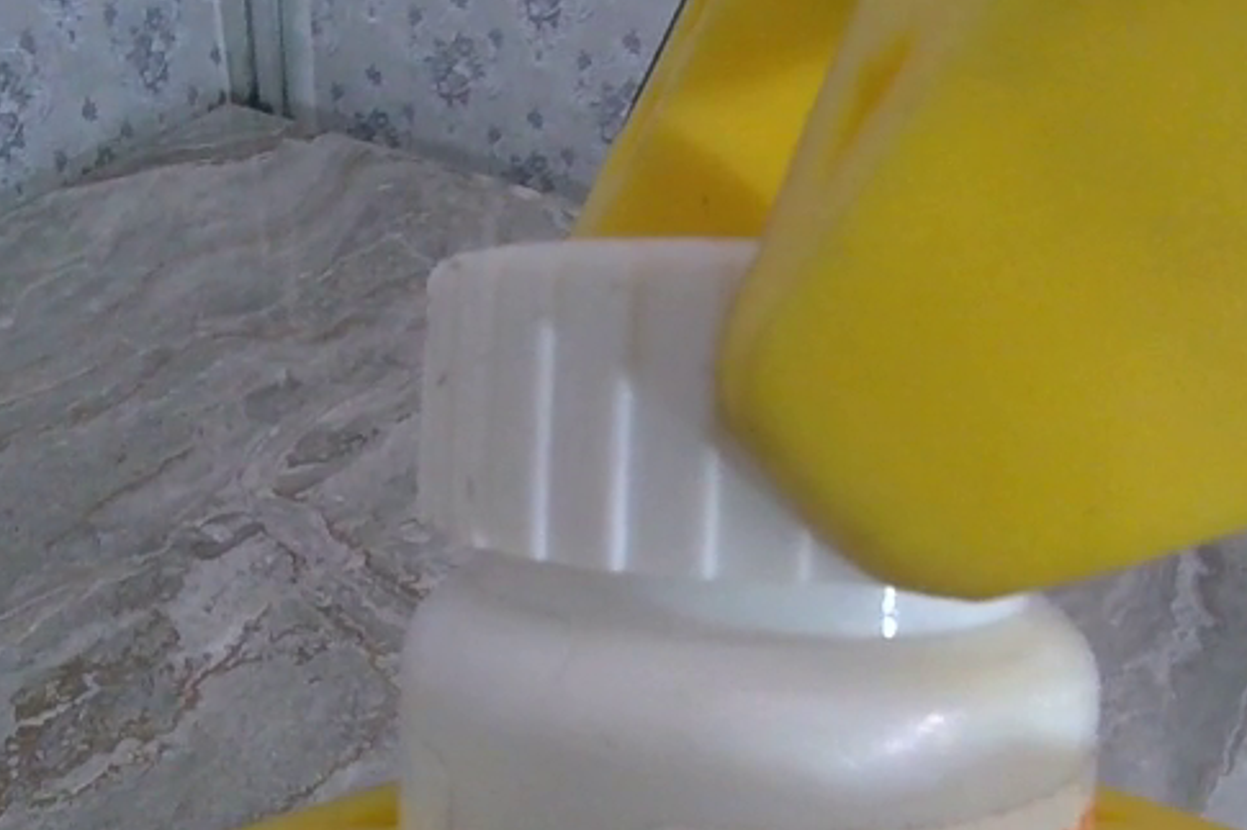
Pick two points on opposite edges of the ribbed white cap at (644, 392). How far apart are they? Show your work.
Actual size ≈ 1.6 cm
Endpoints: (644, 240), (644, 574)
Apparent size = 574 - 240 = 334 px
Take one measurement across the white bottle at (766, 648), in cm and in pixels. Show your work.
Actual size ≈ 4.0 cm
Endpoints: (407, 648), (1086, 648)
Apparent size = 1086 - 407 = 679 px
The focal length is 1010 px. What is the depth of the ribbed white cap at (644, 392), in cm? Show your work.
Distance = focal length × actual size / apparent size = 1010 × 1.6 / 334 = 4.8 cm
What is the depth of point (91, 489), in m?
0.368
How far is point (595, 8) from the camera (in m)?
0.621
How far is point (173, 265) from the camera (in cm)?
48.7
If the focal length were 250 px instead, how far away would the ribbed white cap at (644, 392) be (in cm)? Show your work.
Distance = focal length × actual size / apparent size = 250 × 1.6 / 334 = 1.2 cm
